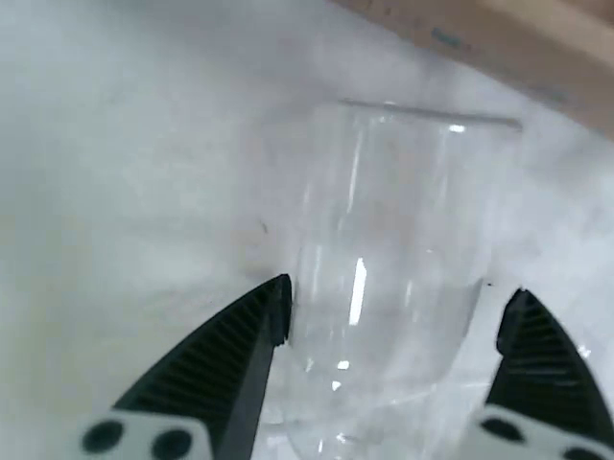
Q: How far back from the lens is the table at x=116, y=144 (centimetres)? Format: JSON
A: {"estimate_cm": 12.5}
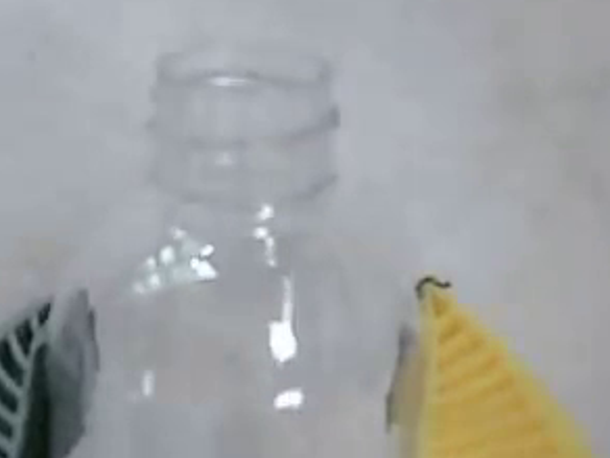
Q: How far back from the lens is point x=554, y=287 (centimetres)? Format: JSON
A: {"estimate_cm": 16.0}
